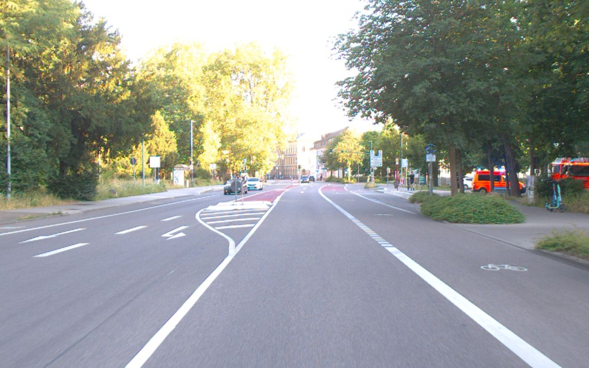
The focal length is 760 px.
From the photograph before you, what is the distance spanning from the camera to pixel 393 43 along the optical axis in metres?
32.9

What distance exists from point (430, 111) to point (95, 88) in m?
24.4

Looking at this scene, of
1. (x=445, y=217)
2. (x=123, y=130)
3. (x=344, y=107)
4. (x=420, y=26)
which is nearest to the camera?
(x=445, y=217)

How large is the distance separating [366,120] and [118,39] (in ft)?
62.6

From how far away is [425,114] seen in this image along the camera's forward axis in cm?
2931

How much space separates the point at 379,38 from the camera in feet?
104

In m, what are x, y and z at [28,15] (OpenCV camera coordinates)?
(-11.68, -7.07, 33.50)

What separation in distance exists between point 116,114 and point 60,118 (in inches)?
119

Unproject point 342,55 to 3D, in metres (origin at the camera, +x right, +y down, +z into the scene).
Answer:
(2.00, -5.10, 31.44)

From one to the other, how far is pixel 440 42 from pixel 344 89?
4.40m

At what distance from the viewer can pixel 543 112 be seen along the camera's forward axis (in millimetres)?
33313

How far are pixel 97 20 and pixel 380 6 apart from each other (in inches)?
893

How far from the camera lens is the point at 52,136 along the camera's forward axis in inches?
1660

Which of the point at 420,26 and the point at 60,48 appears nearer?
the point at 420,26

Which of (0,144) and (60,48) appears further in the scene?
(60,48)

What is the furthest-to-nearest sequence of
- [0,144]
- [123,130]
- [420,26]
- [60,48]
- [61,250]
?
[123,130], [60,48], [0,144], [420,26], [61,250]

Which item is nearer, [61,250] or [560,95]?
[61,250]

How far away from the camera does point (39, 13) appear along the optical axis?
33.1m

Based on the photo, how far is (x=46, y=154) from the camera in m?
39.8

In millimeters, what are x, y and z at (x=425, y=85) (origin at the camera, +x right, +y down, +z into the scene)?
(4916, -3515, 28055)

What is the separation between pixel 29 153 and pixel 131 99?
315 inches

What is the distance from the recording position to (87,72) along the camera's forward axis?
148 ft

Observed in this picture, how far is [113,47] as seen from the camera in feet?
149
